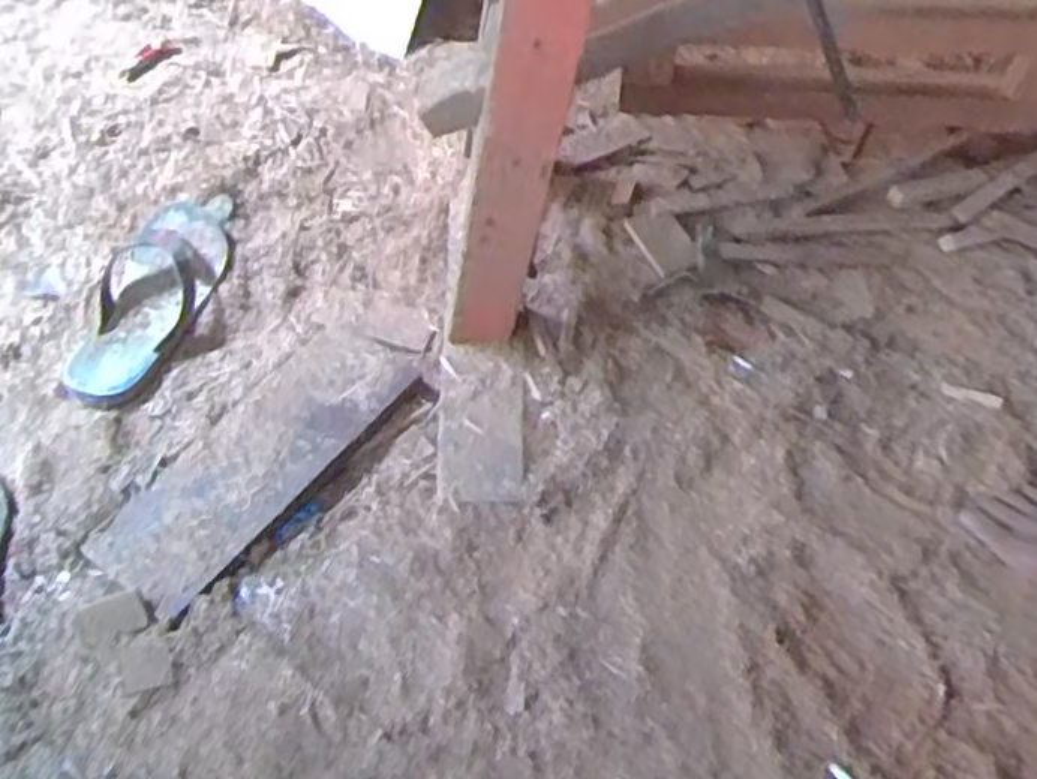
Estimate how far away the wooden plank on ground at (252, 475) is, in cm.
90.7
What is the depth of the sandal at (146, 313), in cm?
102.0
